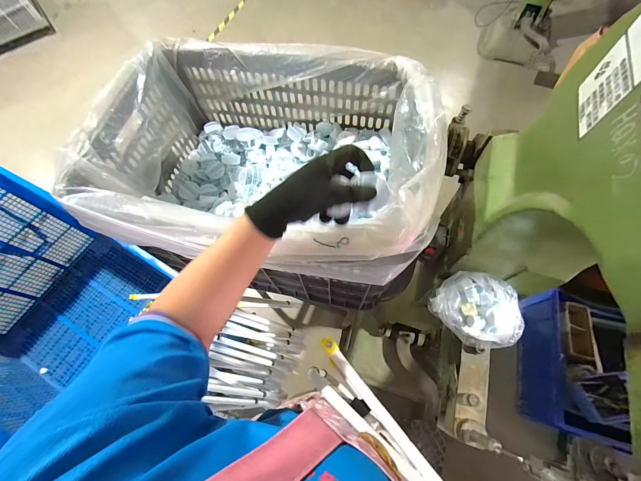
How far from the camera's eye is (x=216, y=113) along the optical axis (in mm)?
772

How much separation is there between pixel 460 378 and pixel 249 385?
0.615m

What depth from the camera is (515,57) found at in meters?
2.100

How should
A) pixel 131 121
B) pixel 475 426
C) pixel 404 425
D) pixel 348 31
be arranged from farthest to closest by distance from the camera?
pixel 348 31 > pixel 404 425 > pixel 131 121 > pixel 475 426

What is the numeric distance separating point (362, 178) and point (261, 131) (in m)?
0.548

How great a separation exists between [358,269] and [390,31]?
8.507ft

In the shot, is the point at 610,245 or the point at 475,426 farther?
the point at 475,426

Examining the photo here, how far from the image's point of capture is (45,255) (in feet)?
4.424

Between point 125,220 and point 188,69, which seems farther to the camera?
point 188,69

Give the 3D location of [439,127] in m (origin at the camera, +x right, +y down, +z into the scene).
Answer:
(0.191, -0.180, 0.457)

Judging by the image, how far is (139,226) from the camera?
0.452 metres

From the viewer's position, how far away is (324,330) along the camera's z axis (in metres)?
1.403

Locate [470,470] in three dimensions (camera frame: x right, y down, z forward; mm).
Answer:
(600, 922, 1144)

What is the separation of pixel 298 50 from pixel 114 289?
1.466 meters

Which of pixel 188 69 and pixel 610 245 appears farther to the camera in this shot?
pixel 188 69

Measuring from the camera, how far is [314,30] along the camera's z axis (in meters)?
2.207

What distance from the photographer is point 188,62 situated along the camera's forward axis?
0.649 metres

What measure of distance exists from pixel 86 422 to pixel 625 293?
351mm

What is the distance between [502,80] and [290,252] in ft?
8.040

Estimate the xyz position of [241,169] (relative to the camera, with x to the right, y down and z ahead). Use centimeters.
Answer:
(-20.8, -18.7, 75.4)

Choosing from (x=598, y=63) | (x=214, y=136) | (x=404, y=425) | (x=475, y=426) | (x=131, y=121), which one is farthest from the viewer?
(x=404, y=425)

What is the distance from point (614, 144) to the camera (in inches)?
9.05

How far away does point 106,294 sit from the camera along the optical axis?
56.92 inches
